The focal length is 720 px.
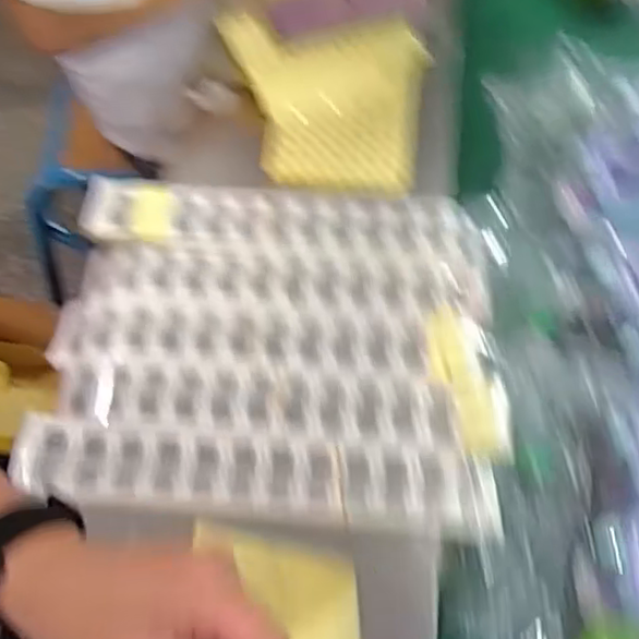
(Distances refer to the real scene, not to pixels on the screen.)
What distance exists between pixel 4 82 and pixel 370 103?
3.793 ft

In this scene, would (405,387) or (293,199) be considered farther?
(293,199)

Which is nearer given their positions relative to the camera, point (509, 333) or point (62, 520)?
point (62, 520)

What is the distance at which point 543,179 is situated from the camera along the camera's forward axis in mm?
573

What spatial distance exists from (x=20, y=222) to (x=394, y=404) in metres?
1.107

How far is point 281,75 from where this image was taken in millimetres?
652

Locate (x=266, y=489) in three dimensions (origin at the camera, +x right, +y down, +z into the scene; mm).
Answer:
(-35, 111, 468)

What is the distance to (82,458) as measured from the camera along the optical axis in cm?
48.1

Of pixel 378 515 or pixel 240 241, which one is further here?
pixel 240 241

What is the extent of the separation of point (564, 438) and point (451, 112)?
0.374m

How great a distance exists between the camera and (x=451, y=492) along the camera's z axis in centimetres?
46.8

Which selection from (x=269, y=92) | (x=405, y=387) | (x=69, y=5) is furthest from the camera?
(x=269, y=92)

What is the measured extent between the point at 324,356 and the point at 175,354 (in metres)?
0.108

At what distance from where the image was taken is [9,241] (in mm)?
1374

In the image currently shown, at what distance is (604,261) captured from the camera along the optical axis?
534 mm

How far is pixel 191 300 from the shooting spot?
54.1cm

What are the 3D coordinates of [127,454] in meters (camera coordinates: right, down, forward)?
(-0.127, 0.089, 0.475)

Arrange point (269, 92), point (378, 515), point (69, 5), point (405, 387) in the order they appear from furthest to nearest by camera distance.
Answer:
point (269, 92)
point (69, 5)
point (405, 387)
point (378, 515)

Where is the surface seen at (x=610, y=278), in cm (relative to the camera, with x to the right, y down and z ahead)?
(21.4, -3.0, 52.4)

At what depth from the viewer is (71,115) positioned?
1.509 m

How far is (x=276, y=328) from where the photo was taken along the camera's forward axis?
1.739 ft

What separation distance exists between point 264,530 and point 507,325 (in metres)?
0.225

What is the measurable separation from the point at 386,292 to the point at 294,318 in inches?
2.87
